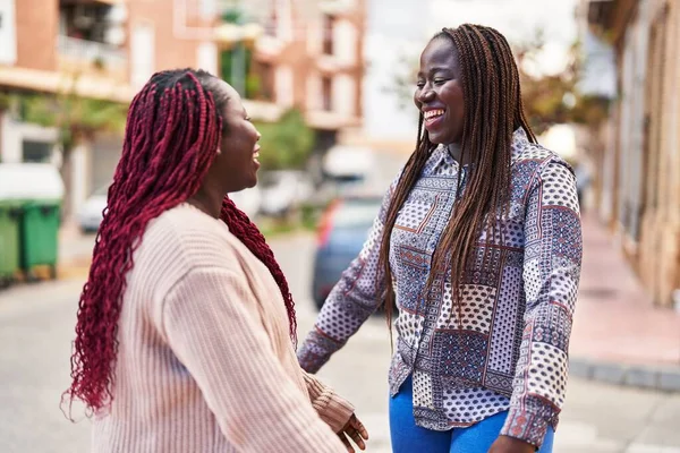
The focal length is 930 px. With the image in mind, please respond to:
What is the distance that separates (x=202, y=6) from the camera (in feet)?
115

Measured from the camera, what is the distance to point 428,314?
2264 millimetres

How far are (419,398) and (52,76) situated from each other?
85.3 feet

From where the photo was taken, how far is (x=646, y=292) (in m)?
12.5

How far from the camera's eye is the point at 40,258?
1319 centimetres

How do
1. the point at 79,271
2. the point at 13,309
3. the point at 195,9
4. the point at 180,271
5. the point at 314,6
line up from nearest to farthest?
the point at 180,271 → the point at 13,309 → the point at 79,271 → the point at 314,6 → the point at 195,9

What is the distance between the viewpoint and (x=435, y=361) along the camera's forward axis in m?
2.24

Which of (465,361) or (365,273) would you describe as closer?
(465,361)

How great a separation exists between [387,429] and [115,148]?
28.0 m

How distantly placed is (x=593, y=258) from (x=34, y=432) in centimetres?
1415

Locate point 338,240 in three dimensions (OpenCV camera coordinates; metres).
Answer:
(-0.02, 0.16, 10.53)

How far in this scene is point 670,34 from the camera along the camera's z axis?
11.4 metres

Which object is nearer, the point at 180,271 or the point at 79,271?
the point at 180,271

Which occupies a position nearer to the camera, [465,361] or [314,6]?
[465,361]

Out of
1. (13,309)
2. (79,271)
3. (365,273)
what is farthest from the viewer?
(79,271)

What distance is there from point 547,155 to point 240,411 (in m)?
1.02

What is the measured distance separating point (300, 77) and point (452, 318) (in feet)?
161

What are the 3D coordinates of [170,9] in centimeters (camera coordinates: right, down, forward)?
(-647, -829, 3550)

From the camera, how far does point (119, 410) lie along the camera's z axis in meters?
1.74

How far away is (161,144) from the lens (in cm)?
172

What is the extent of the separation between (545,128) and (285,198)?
60.7 feet

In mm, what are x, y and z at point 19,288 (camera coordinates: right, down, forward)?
(-4424, 853, 12844)

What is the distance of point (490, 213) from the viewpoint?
86.5 inches
